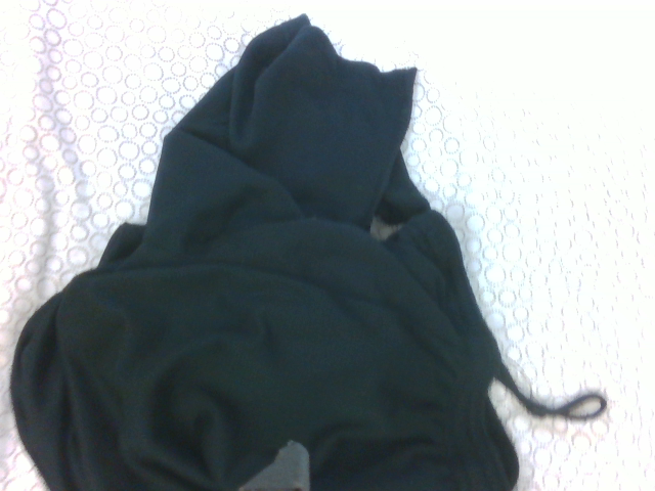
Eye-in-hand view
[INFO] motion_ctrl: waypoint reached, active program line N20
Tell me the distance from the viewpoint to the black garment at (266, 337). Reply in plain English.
The black garment at (266, 337) appears at a camera distance of 0.471 m.

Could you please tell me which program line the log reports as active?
Line N20

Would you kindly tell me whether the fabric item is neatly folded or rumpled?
It is rumpled and loosely laid out.

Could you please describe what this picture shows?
A dark, hooded-looking piece of clothing with a thin loop at its right side lies on a white surface patterned with small circles, with a grey gripper tip at the bottom edge.

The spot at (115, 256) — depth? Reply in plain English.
The spot at (115, 256) has a depth from the camera of 0.513 m.

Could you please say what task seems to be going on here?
The gripper seems to be about to handle or fold a piece of clothing.

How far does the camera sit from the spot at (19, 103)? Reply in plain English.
The distance between the lens and the spot at (19, 103) is 0.543 m.

